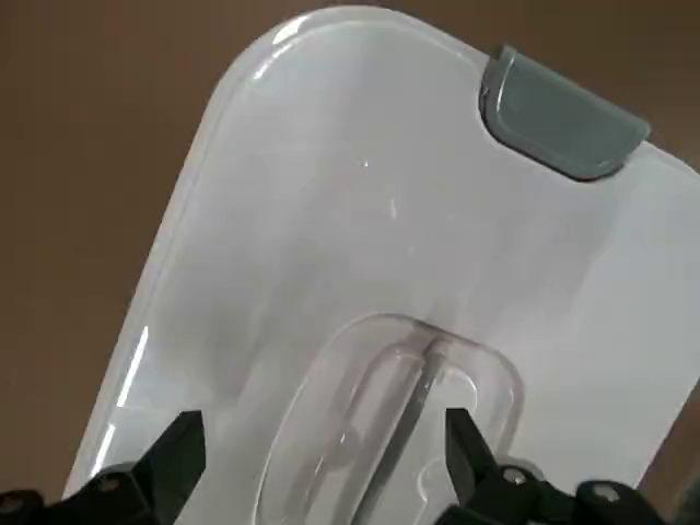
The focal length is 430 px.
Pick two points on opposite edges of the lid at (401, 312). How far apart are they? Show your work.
Actual size ≈ 22.9 cm
Edge pixels: (160, 226), (677, 410)
Size in pixels = √((677 - 160)² + (410 - 226)²) = 549 px
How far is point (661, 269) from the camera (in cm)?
17.2
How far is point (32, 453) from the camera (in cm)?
16.3
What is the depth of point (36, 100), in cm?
14.1
